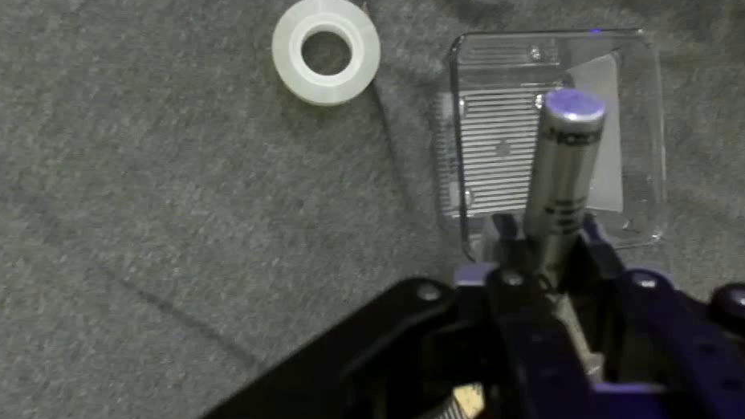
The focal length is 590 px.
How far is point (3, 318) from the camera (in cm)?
28.0
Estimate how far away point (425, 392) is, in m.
0.122
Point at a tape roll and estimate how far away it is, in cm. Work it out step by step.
Position in the image: (319, 14)
Edge pixels: (287, 10), (364, 88)
Size in pixels = sqrt((364 - 287)^2 + (88 - 10)^2) = 110 px
Physical size: about 5.3 cm
Depth = focal length * physical size / size in pixels = 590 * 5.3 / 110 = 28.4 cm
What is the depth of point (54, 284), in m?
0.285
